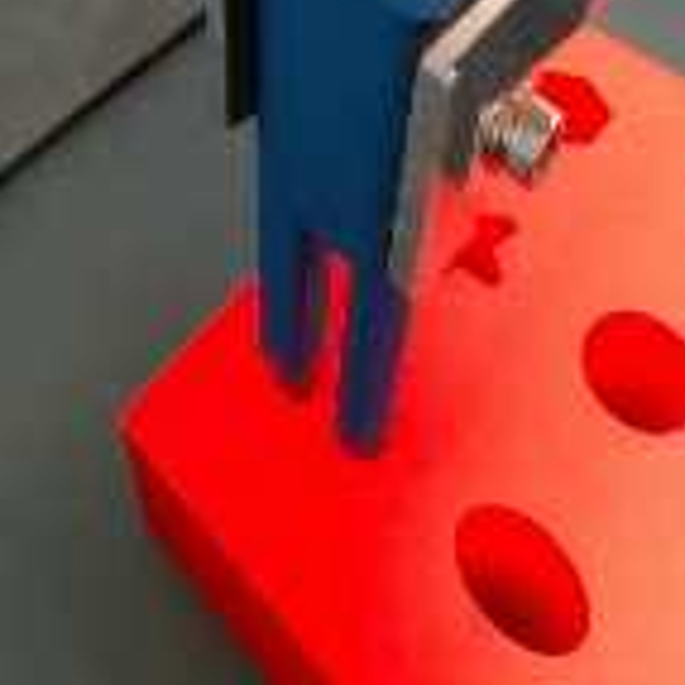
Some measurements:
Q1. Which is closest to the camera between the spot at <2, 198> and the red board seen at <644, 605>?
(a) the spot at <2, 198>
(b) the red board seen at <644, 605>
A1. b

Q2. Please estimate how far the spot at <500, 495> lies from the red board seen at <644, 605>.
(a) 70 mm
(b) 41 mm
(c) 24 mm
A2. b

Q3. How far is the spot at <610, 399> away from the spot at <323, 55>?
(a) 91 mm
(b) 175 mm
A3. b

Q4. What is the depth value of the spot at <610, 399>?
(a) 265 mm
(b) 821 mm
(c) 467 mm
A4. a

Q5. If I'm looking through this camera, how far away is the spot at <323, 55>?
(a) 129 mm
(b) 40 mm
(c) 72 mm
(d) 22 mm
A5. a

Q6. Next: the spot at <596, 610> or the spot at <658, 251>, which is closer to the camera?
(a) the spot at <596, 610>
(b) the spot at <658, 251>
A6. a

